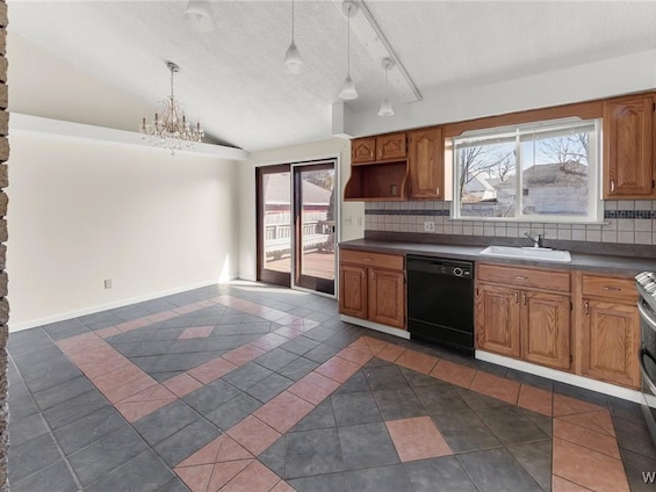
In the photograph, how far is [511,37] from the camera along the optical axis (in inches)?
97.5

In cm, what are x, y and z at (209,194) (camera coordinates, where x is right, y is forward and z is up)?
(-198, 573, 87)

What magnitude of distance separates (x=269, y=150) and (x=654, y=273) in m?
5.00

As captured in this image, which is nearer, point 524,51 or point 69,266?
point 524,51

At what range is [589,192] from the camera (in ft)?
9.39

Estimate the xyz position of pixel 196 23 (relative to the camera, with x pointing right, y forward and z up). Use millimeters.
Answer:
(-719, 1879, 1224)

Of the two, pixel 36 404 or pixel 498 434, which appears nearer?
pixel 498 434

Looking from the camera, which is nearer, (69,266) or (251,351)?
(251,351)

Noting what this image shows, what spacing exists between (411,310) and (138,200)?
13.1ft

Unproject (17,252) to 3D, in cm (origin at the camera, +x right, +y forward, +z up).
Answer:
(-337, 379, -7)

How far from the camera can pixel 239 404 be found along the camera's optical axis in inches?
92.8

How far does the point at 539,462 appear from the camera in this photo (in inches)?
68.8

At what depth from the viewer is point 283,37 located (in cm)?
300

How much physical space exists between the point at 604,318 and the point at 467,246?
1.33 meters

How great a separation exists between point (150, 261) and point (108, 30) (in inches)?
113

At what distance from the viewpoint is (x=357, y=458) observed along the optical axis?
5.97ft

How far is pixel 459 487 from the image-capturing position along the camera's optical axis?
161cm

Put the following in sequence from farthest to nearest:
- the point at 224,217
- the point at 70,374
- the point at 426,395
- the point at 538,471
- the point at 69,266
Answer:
the point at 224,217 > the point at 69,266 > the point at 70,374 > the point at 426,395 > the point at 538,471

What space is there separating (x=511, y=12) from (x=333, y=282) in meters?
3.66

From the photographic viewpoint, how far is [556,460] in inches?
69.1

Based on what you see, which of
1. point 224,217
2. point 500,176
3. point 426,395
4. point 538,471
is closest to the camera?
point 538,471

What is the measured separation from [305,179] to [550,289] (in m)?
3.73

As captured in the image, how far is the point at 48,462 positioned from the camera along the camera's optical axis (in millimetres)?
1870
